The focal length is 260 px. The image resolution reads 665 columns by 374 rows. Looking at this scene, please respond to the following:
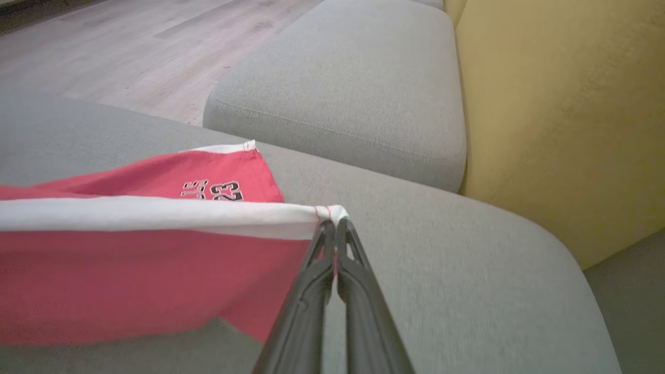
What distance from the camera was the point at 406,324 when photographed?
23.0 cm

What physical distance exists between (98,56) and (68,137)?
1374 mm

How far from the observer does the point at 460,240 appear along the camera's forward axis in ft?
1.00

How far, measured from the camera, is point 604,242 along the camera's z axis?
1.427ft

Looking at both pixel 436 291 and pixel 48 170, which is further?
pixel 48 170

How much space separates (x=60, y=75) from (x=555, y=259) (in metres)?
1.84

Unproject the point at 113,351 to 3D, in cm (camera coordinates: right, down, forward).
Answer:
(-16.8, 11.0, 18.8)

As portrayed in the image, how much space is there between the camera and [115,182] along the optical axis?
0.843ft

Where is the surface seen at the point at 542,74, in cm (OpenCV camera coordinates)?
(31.0, -19.7, 36.5)

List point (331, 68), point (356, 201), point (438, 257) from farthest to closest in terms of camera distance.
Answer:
point (331, 68)
point (356, 201)
point (438, 257)

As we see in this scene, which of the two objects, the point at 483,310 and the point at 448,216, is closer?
the point at 483,310

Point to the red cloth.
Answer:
(130,276)

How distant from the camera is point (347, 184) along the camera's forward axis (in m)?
0.34

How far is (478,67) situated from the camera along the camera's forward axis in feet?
2.09

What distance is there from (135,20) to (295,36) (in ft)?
5.22

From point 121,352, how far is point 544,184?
55.6 centimetres

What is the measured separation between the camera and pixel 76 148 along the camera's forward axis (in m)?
0.32

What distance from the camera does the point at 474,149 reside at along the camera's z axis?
50.8 cm
